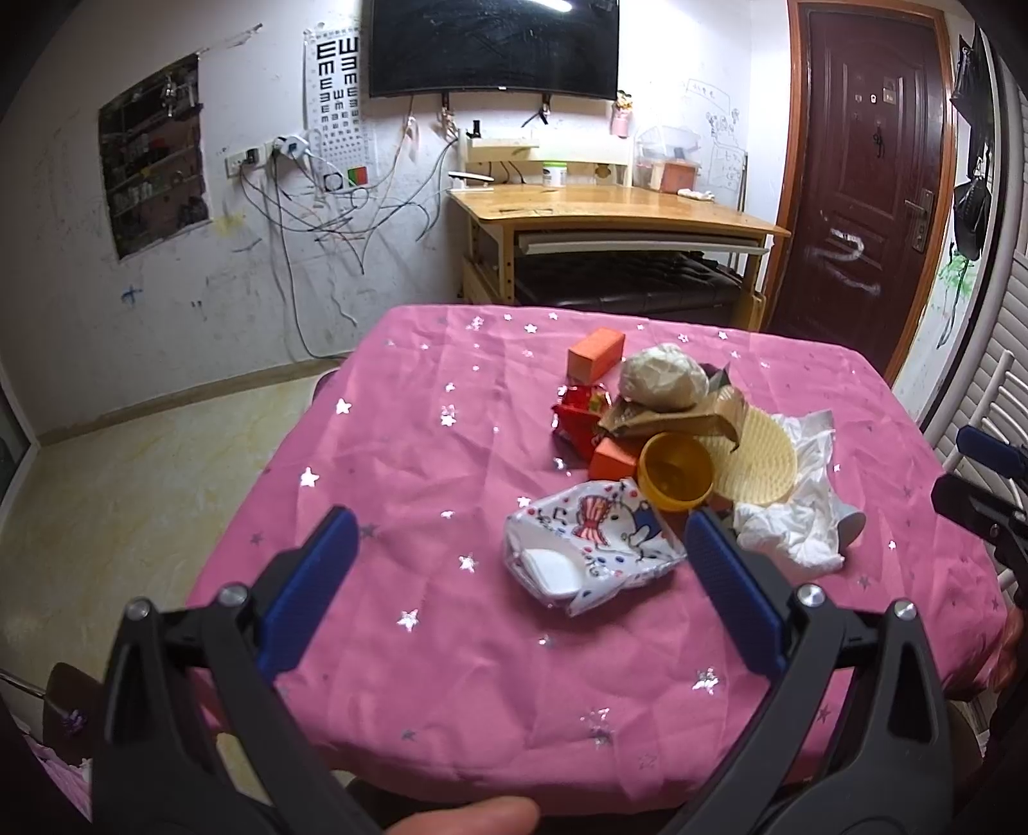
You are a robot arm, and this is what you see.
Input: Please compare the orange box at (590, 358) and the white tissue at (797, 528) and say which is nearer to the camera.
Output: the white tissue
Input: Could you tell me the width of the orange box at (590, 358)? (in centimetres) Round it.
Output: 3cm
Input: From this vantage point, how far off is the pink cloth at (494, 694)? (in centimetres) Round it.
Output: 13cm
